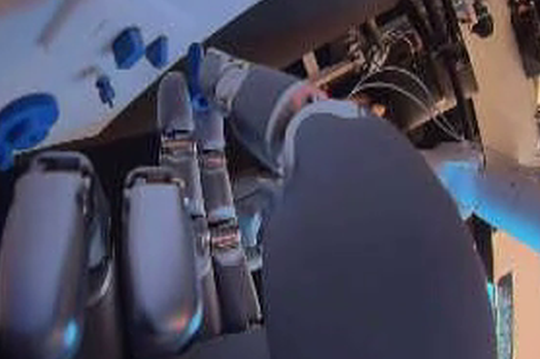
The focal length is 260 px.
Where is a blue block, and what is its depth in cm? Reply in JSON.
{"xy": [129, 43], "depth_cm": 16.4}
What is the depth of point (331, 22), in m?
0.47
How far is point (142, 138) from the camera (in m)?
0.52
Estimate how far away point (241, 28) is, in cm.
29.7
